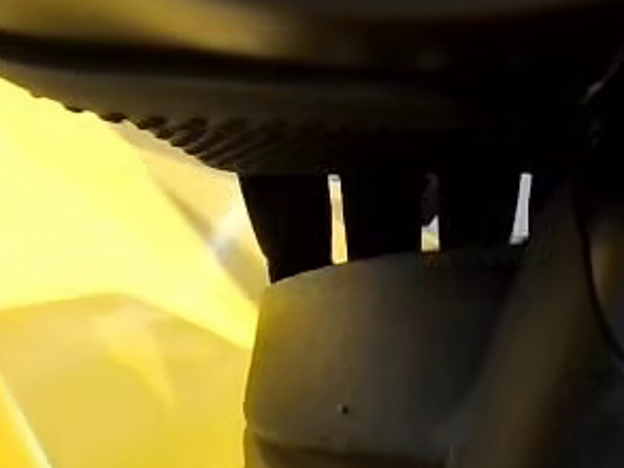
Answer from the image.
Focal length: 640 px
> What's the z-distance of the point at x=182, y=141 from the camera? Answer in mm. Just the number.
81
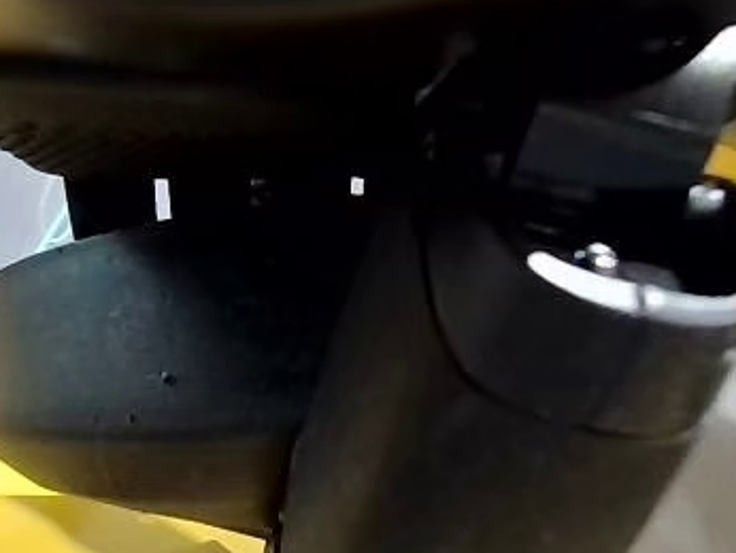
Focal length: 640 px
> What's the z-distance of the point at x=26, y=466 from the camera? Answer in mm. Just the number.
87
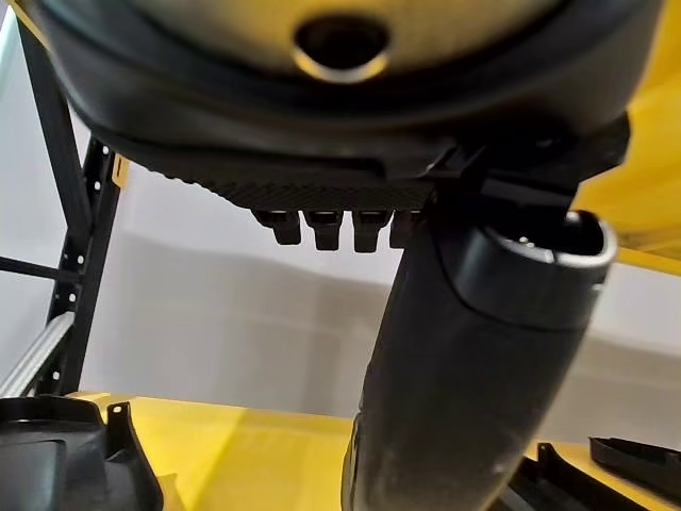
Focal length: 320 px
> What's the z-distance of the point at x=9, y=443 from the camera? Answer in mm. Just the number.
110
